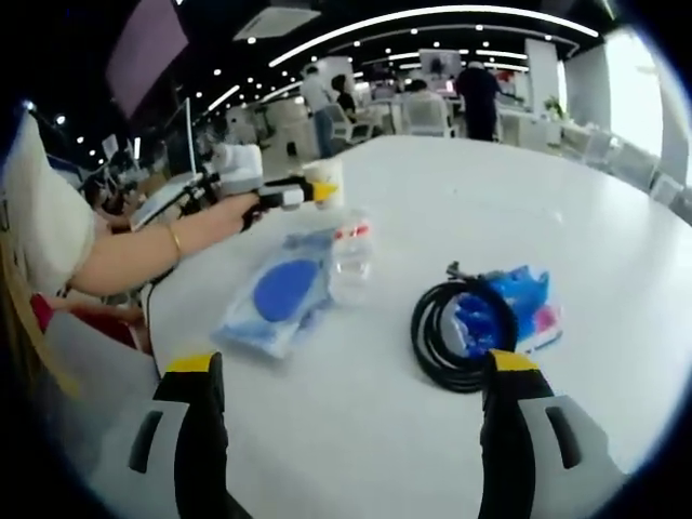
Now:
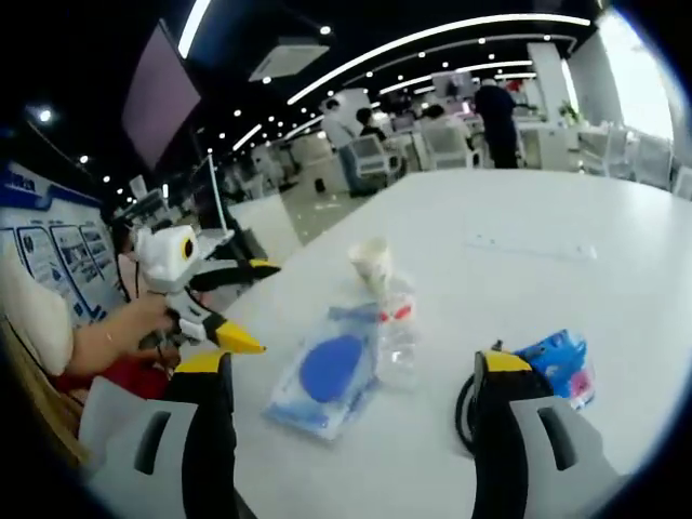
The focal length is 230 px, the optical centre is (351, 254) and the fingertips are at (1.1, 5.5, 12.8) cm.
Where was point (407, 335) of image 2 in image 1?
[361, 251]
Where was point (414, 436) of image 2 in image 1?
[368, 355]
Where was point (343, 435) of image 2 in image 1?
[293, 353]
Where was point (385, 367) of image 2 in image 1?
[337, 283]
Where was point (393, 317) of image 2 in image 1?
[347, 235]
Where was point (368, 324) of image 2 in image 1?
[324, 249]
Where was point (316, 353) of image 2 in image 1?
[270, 276]
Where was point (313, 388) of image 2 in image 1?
[265, 310]
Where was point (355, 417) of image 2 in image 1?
[306, 335]
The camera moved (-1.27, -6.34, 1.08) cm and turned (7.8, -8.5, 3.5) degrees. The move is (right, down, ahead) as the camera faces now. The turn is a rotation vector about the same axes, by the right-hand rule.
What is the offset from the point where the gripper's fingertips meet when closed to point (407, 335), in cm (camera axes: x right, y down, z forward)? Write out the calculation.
Match in image 1: (361, 251)
Lens distortion: too large to triangulate
Depth by eye ≈ 24.5 cm
Right of the camera ≈ 6.4 cm
Down from the camera ≈ 9.2 cm
From the fingertips = (right, down, depth) - fingertips = (6.4, 9.2, 24.5) - (1.1, 5.5, 12.8) = (5.3, 3.7, 11.7) cm
Is that point where the fingertips would close? no
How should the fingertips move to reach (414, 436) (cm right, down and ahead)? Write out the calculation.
Match in image 1: (368, 355)
Lens distortion: too large to triangulate
Depth by eye ≈ 17.4 cm
Right of the camera ≈ 6.5 cm
Down from the camera ≈ 18.6 cm
From the fingertips = (right, down, depth) - fingertips = (6.5, 18.6, 17.4) - (1.1, 5.5, 12.8) = (5.4, 13.1, 4.6) cm
Is that point where the fingertips would close? no
